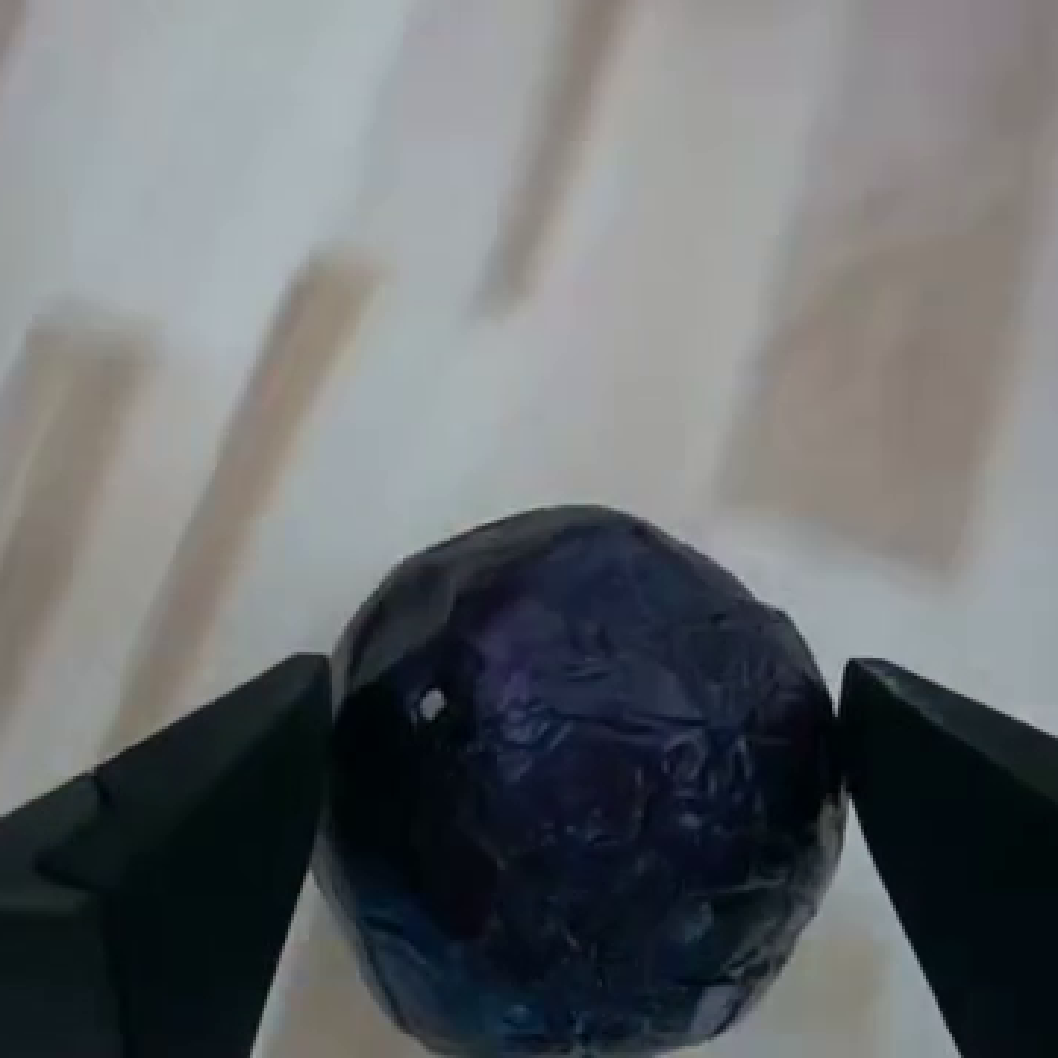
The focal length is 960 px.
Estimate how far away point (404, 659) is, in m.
0.097
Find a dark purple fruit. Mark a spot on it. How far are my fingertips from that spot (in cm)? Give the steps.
Where the fingertips would meet: pixel (593, 698), depth ≈ 10.9 cm
Dark purple fruit: pixel (580, 771), depth ≈ 8.7 cm
Forward = object depth − fingertip depth = 8.7 − 10.9 = -2.2 cm
Right of the fingertips ≈ -0.3 cm
Down from the fingertips ≈ 0.3 cm
Distance = √(forward² + right² + down²) = √((-2.2)² + (-0.3)² + 0.3²) = 2.2 cm
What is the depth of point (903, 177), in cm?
18.6
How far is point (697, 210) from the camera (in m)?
0.184
